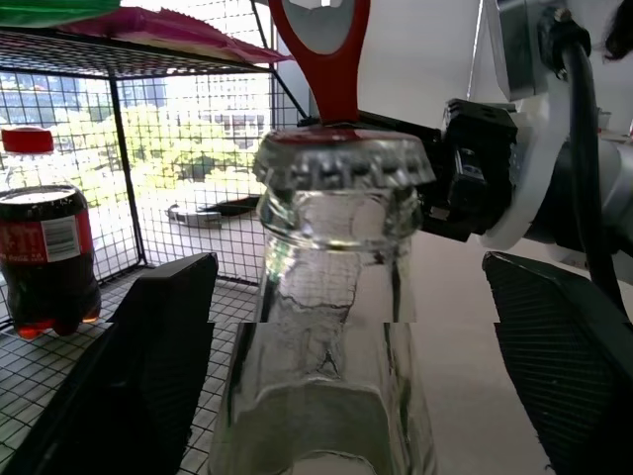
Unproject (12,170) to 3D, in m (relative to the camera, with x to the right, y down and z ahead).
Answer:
(-0.212, -0.046, 0.266)

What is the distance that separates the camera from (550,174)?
14.0 centimetres

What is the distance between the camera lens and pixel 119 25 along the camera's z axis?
0.543 ft

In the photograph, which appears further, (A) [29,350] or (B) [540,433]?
(A) [29,350]

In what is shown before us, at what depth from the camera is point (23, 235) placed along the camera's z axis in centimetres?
26.1

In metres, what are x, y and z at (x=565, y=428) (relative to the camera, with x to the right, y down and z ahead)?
(0.043, 0.033, 0.066)

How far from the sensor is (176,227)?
1.826ft

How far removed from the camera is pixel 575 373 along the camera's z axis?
6.5 cm

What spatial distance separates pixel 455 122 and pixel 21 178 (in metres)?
0.285

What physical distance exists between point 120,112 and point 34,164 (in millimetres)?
136

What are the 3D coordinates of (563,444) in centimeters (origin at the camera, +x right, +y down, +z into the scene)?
(4.3, 3.6, 6.7)

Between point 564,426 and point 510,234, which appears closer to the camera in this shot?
point 564,426

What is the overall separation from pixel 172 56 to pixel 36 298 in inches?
7.85

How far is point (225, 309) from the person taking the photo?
13.61 inches

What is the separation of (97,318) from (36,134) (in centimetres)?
15.0

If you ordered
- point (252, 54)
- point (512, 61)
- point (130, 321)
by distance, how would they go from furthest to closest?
1. point (252, 54)
2. point (512, 61)
3. point (130, 321)

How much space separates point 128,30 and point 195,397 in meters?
0.165

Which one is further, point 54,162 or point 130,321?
point 54,162

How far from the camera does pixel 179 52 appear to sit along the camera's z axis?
227 millimetres

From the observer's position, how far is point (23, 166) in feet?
0.874

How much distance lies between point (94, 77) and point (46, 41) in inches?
7.67

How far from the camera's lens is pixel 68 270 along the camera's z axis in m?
0.281

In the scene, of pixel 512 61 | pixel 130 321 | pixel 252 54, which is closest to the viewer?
pixel 130 321
